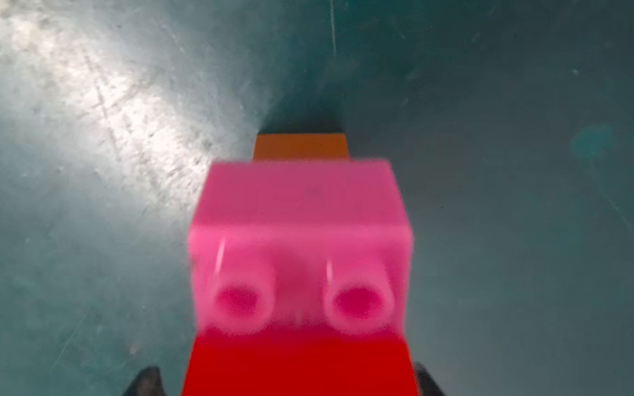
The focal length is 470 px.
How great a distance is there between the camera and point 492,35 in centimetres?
15.6

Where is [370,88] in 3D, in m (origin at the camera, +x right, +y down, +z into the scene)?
(0.018, -0.036, 0.162)

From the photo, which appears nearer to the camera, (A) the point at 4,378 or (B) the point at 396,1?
(B) the point at 396,1

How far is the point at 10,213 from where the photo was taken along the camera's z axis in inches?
6.92

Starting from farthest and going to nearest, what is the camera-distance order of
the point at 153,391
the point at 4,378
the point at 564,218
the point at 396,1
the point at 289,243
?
1. the point at 4,378
2. the point at 564,218
3. the point at 396,1
4. the point at 153,391
5. the point at 289,243

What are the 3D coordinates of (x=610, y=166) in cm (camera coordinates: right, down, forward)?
(10.4, -1.2, 18.3)

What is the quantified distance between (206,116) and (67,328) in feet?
0.387

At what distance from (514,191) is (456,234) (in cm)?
2.6

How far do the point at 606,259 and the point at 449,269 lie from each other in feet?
0.198

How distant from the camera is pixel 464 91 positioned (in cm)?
16.5

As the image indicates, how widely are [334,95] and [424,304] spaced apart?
9.5 centimetres

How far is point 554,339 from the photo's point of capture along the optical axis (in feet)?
0.731

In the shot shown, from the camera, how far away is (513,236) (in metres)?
0.195

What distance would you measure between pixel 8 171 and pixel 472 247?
0.601 ft

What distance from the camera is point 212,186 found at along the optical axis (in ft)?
0.244

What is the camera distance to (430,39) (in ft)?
0.509

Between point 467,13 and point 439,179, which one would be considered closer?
point 467,13

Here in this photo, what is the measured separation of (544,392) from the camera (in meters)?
0.238

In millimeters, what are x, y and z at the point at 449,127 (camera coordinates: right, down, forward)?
(46, -24, 171)

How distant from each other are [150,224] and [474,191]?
0.411 feet

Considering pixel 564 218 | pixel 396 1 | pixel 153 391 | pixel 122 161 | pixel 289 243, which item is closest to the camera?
pixel 289 243

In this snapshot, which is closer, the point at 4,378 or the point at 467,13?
the point at 467,13

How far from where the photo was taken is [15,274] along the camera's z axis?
0.190 m
